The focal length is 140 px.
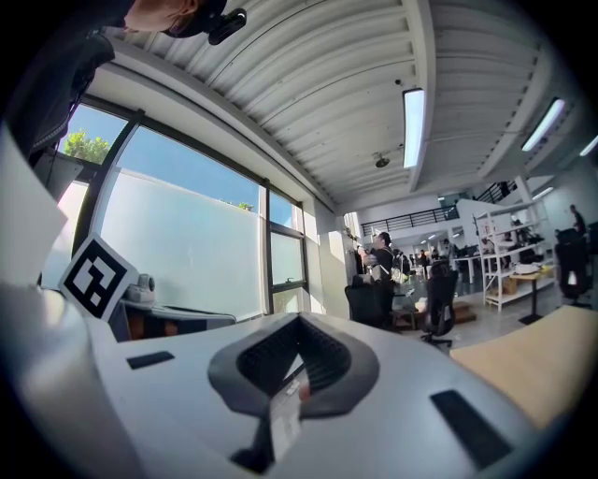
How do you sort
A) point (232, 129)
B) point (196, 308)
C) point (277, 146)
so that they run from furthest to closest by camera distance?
point (277, 146), point (232, 129), point (196, 308)

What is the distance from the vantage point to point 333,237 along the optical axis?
2211mm

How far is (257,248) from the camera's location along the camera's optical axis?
1674mm

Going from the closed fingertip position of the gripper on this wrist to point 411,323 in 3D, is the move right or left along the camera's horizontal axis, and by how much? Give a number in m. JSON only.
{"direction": "right", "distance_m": 1.339}

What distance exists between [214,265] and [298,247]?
4.691ft

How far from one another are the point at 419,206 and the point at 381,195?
129.32 inches

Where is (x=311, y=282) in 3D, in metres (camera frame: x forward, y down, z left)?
(2.305, 0.655, -0.200)

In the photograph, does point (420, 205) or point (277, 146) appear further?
point (420, 205)

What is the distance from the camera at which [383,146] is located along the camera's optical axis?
162.5cm

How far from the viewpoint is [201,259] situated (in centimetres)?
109.9

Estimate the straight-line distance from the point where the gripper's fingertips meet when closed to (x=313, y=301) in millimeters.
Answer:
2329

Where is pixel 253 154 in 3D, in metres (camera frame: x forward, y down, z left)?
(1.415, -1.002, 0.523)

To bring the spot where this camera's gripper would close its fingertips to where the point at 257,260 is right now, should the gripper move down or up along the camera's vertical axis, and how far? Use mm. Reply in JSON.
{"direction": "down", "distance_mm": 158}

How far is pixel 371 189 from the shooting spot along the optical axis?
276.5 centimetres

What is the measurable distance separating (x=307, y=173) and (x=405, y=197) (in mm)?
2226

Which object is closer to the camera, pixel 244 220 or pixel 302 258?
pixel 244 220

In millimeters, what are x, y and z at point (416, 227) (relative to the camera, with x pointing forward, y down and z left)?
(4642, -597, -4606)

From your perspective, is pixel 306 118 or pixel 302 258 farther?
pixel 302 258

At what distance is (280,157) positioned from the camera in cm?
162.5

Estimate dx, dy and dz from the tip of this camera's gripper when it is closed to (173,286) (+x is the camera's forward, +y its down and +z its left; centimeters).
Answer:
(75.3, 28.9, 97.9)

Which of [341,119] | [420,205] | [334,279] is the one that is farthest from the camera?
[420,205]

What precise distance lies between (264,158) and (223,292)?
5.042 ft

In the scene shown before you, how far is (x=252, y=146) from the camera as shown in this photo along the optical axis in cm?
135.4

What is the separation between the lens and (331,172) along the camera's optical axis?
2238mm

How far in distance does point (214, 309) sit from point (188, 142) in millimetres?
1632

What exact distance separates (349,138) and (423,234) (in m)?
5.211

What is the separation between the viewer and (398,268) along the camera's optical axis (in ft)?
6.206
